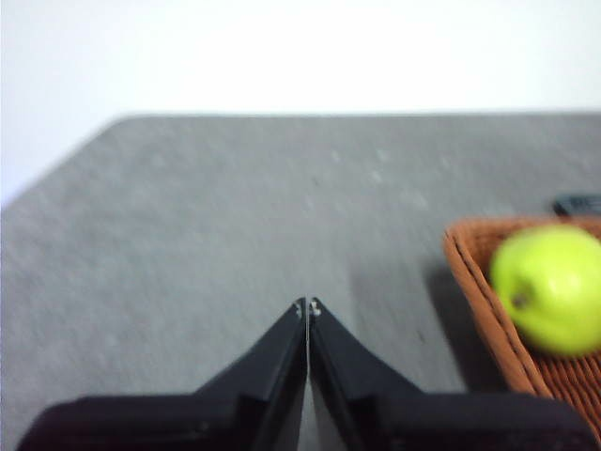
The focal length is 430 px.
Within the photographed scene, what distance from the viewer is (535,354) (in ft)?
0.85

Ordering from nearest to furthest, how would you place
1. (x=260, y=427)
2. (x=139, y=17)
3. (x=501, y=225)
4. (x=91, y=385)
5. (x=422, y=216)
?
1. (x=260, y=427)
2. (x=91, y=385)
3. (x=501, y=225)
4. (x=422, y=216)
5. (x=139, y=17)

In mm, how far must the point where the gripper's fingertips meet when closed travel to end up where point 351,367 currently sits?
46

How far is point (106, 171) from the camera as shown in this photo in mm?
540

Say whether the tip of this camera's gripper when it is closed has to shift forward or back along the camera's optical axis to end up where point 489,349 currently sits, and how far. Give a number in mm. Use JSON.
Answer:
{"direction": "forward", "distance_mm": 87}

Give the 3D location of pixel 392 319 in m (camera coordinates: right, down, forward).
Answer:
(0.062, 0.068, 0.310)

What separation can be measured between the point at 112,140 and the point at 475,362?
0.59 m

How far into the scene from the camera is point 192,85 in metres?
0.73

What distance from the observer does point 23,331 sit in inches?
11.89

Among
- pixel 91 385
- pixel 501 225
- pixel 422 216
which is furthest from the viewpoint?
pixel 422 216

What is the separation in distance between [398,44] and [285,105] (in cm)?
21.0

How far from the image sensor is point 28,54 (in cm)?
69.5

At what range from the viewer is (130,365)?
0.904 ft

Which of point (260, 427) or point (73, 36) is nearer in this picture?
point (260, 427)

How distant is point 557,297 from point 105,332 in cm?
28.6

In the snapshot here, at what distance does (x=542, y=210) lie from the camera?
0.45m

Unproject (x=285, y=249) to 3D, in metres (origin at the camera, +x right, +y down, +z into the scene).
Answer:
(-0.020, 0.021, 0.388)

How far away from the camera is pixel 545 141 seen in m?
0.62

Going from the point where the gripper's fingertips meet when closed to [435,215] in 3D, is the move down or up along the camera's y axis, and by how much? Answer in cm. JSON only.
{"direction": "up", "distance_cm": 3.8}

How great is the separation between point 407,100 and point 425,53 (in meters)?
0.08

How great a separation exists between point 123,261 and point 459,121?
565 millimetres

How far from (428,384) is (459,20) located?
61.8 centimetres

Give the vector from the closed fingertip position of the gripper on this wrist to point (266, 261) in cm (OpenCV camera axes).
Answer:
(-3.6, 0.4, 23.9)

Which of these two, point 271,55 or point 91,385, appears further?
point 271,55

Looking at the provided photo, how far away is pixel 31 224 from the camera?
0.43m

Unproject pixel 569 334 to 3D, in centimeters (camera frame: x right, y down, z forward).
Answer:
(14.0, 5.8, 22.9)

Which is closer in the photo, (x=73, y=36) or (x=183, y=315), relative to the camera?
(x=183, y=315)
